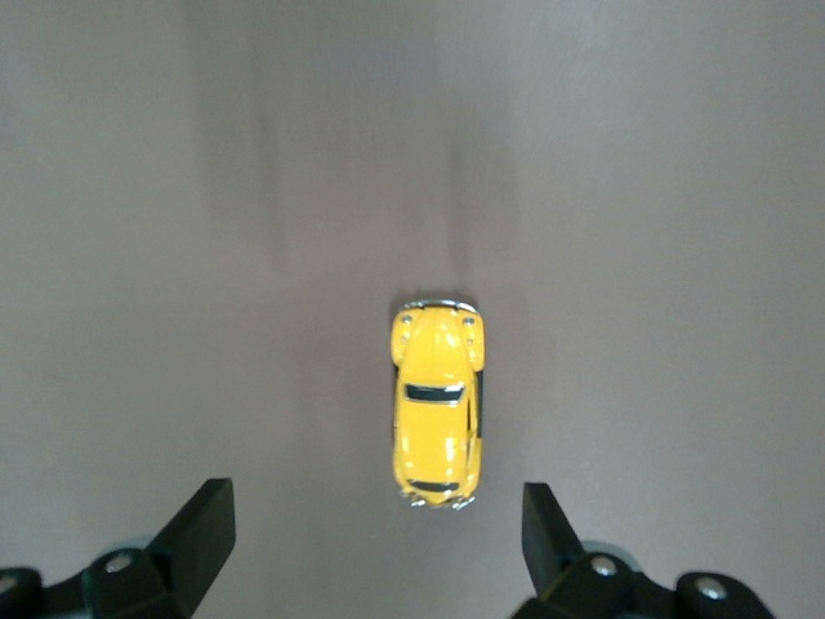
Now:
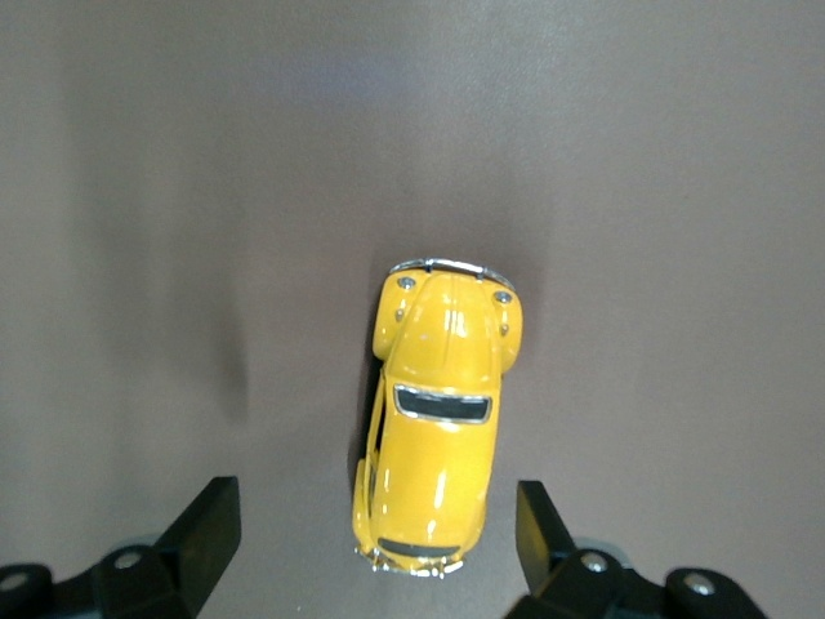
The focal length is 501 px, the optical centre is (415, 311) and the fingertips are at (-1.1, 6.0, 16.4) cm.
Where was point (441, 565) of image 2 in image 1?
[459, 501]
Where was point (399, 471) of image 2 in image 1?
[412, 438]
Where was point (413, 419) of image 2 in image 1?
[415, 404]
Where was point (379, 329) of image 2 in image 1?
[393, 348]
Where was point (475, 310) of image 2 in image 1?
[450, 332]
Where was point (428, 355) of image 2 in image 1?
[422, 363]
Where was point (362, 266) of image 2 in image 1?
[383, 308]
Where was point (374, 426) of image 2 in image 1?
[397, 407]
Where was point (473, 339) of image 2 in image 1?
[450, 351]
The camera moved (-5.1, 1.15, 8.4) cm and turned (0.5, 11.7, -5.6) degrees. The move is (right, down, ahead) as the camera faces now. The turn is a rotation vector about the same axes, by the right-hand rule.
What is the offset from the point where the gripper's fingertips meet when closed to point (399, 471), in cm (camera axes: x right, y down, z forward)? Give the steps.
Match in image 1: (412, 438)
Lens distortion: small
Corrected for the turn = (412, 438) rotated by (-0.5, -11.7, 5.6) degrees = (295, 440)
Parallax in x = 295 - 399 = -104 px
Pixels from centre = 295 - 415 = -120 px
Depth = (focal length · move right - pixels from centre · move ahead) / parallax = (501 · (-5.1) - (-120) · 8.4) / (-104) = (-2555.1 - (-1008)) / (-104) = -1547.1 / (-104) = 14.9 cm
Right of the camera = (x - centre x) · depth / focal length = (399 - 415) · 14.9 / 501 = -0.5 cm
Down from the camera = (y - centre y) · depth / focal length = (471 - 311) · 14.9 / 501 = 4.8 cm
Offset = (right, down, depth) - fingertips = (-0.5, 4.8, 14.9) - (-1.1, 6.0, 16.4) = (0.6, -1.2, -1.5) cm
Is that point where the fingertips would close? maybe
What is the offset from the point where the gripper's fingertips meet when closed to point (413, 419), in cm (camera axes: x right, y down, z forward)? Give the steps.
Match in image 1: (415, 404)
Lens distortion: small
Corrected for the turn = (415, 404) rotated by (-0.5, -11.7, 5.6) degrees = (302, 405)
Parallax in x = 302 - 413 = -111 px
Pixels from centre = 302 - 415 = -113 px
Depth = (focal length · move right - pixels from centre · move ahead) / parallax = (501 · (-5.1) - (-113) · 8.4) / (-111) = (-2555.1 - (-949.2)) / (-111) = -1605.9 / (-111) = 14.5 cm
Right of the camera = (x - centre x) · depth / focal length = (413 - 415) · 14.5 / 501 = -0.1 cm
Down from the camera = (y - centre y) · depth / focal length = (419 - 311) · 14.5 / 501 = 3.1 cm
Offset = (right, down, depth) - fingertips = (-0.1, 3.1, 14.5) - (-1.1, 6.0, 16.4) = (1.0, -2.9, -1.9) cm
Is that point where the fingertips would close? no
